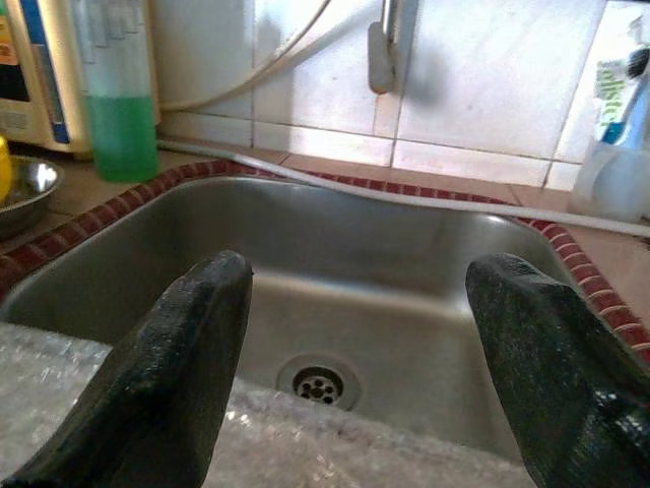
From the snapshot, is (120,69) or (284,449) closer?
(284,449)

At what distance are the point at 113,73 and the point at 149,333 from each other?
372mm

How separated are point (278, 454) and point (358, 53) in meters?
0.459

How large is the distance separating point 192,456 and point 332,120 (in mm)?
498

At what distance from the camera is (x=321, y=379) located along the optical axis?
0.417 metres

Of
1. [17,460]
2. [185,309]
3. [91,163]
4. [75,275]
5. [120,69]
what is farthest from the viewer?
[91,163]

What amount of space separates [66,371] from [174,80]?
466 mm

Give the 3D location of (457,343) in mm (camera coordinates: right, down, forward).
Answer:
(149, 119, 465)

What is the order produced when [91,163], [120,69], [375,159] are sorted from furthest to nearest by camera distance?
1. [375,159]
2. [91,163]
3. [120,69]

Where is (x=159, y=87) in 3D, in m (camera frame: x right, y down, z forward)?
(-0.222, -0.201, 0.546)

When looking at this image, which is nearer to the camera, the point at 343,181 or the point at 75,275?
the point at 75,275

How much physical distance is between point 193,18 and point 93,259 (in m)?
0.336

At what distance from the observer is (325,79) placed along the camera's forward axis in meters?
0.507

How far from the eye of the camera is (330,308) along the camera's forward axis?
0.502 meters

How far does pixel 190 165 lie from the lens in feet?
1.555

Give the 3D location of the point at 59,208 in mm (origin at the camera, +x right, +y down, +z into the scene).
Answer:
(-220, -24, 336)

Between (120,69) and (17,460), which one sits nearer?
(17,460)

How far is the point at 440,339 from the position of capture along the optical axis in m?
0.472

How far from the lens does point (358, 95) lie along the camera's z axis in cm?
50.8

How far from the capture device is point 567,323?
6.6 centimetres

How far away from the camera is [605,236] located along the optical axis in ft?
1.296

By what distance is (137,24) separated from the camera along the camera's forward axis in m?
0.360

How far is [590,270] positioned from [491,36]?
283 mm
